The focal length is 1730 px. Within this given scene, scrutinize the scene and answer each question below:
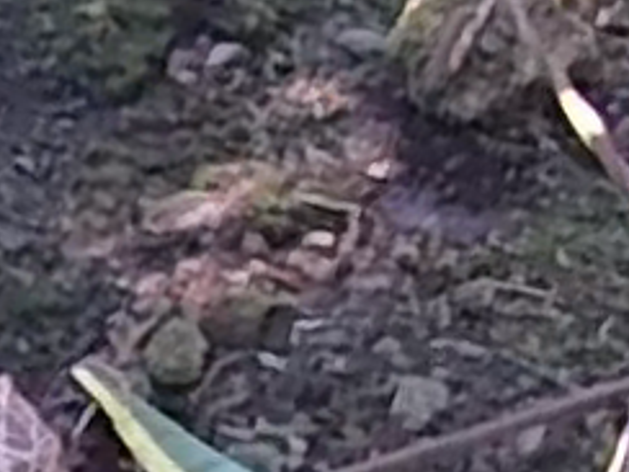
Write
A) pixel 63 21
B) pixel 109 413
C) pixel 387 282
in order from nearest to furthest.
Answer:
pixel 109 413 < pixel 387 282 < pixel 63 21

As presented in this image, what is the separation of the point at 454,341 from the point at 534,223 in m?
0.10

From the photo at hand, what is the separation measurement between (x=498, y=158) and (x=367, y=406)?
0.615 ft

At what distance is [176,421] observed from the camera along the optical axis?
2.707 ft

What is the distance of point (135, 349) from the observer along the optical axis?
863 millimetres

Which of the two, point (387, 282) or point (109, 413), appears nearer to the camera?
point (109, 413)

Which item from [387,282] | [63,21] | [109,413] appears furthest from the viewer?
[63,21]

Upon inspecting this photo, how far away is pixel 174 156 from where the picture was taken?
95.6 centimetres

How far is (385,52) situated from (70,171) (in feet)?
0.63

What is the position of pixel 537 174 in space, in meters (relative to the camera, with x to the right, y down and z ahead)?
(0.122, -0.034, 0.948)

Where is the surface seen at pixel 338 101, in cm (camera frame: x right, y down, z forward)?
(1.4, -7.6, 98.0)

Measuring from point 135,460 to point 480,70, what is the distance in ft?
0.97

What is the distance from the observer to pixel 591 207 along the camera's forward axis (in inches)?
36.48

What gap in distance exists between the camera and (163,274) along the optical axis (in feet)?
2.92

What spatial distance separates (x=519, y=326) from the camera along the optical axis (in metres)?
0.88

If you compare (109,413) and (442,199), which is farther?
(442,199)

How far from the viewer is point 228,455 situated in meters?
0.81

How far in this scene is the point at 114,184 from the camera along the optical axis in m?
0.94

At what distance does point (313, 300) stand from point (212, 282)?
0.05 m

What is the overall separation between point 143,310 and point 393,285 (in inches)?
5.10

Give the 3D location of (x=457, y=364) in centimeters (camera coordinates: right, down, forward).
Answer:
(7.0, 6.3, 85.4)

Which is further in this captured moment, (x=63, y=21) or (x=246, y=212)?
(x=63, y=21)

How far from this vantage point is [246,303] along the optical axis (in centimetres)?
87.8
